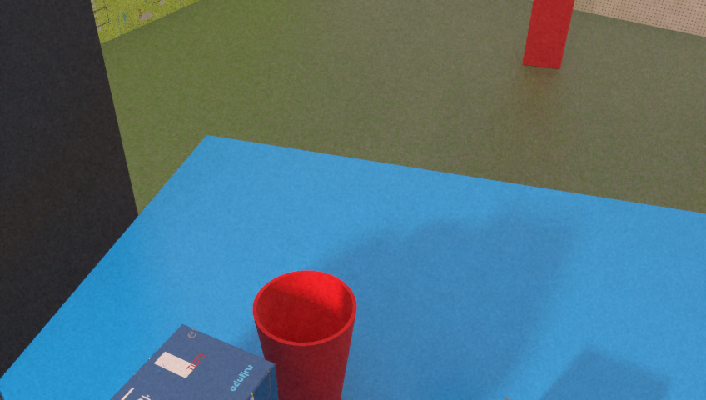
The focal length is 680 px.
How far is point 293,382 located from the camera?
1.713 ft

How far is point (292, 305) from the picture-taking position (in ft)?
1.85

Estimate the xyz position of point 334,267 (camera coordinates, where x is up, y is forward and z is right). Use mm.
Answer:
(-73, 722, -20)

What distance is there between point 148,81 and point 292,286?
7.778 feet

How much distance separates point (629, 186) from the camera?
218.6cm

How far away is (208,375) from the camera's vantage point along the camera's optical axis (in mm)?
359

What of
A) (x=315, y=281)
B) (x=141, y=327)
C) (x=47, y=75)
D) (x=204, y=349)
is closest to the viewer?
(x=204, y=349)

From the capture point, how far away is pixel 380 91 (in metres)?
2.69

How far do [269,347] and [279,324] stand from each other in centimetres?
5.8

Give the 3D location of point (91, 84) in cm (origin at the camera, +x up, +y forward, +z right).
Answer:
(15.4, 90.4, -34.9)

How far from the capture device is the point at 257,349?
63.0 cm

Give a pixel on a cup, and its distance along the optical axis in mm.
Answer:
[306,320], 575 mm

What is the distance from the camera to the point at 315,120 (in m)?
2.50

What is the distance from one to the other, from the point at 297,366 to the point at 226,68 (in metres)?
2.47

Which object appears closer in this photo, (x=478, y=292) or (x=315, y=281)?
(x=315, y=281)

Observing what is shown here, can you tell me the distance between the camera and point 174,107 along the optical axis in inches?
100.54

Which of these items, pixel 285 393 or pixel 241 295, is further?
pixel 241 295

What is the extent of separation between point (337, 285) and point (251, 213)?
0.911 ft
